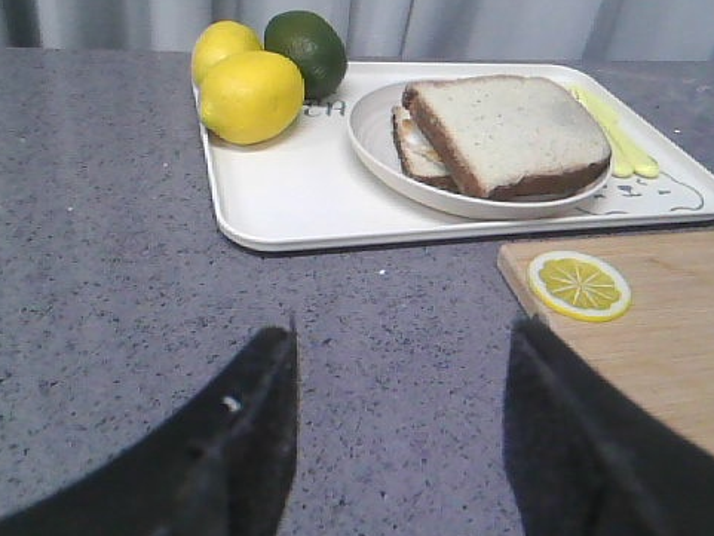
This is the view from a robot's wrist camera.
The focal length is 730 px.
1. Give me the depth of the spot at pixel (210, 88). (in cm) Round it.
~50 centimeters
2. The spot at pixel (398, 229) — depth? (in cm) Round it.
~46 centimeters
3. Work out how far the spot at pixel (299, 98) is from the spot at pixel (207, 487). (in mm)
~475 millimeters
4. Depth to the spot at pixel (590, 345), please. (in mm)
~376 millimeters
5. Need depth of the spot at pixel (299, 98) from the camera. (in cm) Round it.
~53 centimeters
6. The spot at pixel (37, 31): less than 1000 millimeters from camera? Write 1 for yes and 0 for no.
1
